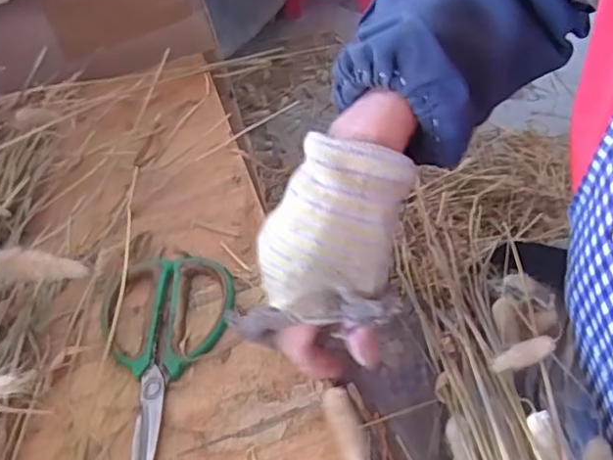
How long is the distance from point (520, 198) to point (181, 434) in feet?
2.595

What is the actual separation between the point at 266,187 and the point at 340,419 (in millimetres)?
869

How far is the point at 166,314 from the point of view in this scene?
16.31 inches

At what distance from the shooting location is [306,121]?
4.334ft

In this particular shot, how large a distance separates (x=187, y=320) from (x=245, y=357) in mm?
50

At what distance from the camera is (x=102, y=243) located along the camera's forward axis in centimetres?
47.5

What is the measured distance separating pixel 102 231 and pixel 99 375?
128mm

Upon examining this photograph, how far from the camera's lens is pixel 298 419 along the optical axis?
0.359 metres

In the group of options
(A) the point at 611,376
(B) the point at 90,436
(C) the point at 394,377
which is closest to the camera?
(A) the point at 611,376

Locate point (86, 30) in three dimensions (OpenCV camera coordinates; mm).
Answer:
(-220, -200, 614)

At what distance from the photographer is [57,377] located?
0.396 meters

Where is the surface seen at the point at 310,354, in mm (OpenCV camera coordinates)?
(2, 70, 350)

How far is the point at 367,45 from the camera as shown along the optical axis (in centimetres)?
34.9

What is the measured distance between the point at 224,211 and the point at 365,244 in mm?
173

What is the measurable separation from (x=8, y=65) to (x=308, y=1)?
44.31 inches

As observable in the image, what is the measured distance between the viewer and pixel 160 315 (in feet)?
1.346

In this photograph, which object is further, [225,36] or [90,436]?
[225,36]

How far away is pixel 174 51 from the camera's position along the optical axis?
658 millimetres

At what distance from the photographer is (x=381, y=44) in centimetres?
33.8

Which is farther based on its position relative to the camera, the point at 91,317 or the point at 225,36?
the point at 225,36

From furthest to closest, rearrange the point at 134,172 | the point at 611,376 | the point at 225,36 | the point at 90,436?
the point at 225,36, the point at 134,172, the point at 90,436, the point at 611,376

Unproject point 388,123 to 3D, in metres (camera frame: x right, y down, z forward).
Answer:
(0.046, -0.060, 0.347)
